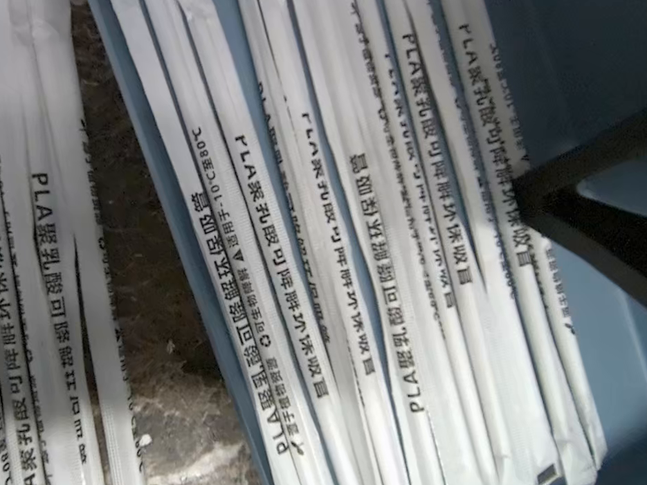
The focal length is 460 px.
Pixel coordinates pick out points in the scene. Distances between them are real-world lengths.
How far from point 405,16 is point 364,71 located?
2.8 centimetres

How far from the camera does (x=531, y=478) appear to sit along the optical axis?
0.651ft

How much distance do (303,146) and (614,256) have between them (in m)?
0.10

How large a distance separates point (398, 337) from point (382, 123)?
2.86 inches

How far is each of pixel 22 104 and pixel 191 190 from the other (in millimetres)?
61

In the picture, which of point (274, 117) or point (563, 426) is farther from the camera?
point (563, 426)

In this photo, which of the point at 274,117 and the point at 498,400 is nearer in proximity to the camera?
the point at 274,117

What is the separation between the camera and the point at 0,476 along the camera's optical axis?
12.2 cm

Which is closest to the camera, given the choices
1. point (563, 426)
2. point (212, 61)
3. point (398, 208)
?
point (212, 61)

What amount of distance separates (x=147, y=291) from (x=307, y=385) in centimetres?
6.4

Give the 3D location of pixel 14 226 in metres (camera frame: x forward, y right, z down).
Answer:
(0.130, -0.097, -0.005)

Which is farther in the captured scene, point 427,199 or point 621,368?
point 621,368

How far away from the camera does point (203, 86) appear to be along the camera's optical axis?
0.523 feet

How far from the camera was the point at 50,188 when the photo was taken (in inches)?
5.36

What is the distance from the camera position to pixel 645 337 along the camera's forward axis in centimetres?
23.0

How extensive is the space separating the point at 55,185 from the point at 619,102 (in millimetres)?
208

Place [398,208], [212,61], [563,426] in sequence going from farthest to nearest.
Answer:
[563,426], [398,208], [212,61]

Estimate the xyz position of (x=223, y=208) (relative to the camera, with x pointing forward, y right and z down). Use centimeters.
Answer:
(15.5, -3.5, -1.1)

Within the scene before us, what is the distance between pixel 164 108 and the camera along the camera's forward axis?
0.15 m

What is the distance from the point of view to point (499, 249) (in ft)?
0.66

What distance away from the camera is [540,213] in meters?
0.18

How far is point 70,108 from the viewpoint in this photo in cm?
13.9

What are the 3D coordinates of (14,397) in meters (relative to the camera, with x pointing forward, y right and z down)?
(0.128, -0.096, 0.046)
